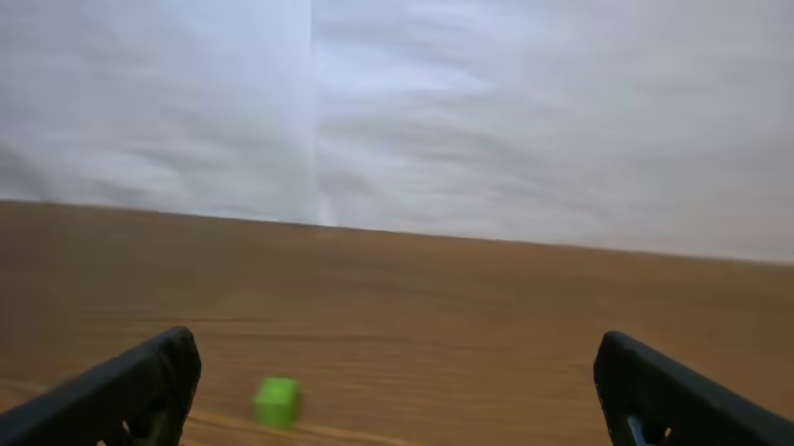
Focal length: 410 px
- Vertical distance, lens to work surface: 0.283 metres
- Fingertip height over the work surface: 0.214 metres
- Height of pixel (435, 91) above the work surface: 0.224 metres
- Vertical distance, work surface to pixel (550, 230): 0.024 metres
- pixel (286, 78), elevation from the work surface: 0.234 metres
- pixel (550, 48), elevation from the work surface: 0.285 metres
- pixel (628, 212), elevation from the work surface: 0.065 metres
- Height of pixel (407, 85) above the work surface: 0.231 metres
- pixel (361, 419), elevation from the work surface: 0.000 metres
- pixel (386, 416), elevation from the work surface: 0.000 metres
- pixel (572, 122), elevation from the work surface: 0.191 metres
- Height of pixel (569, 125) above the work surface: 0.186 metres
